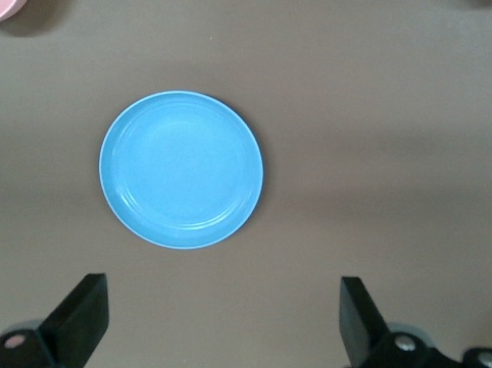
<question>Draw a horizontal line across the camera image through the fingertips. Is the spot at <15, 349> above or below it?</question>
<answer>Below</answer>
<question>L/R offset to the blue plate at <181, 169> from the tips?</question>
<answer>Left 3.1 inches</answer>
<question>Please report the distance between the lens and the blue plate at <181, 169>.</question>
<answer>Approx. 19.7 inches</answer>
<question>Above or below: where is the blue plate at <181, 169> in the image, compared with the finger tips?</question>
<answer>Above</answer>
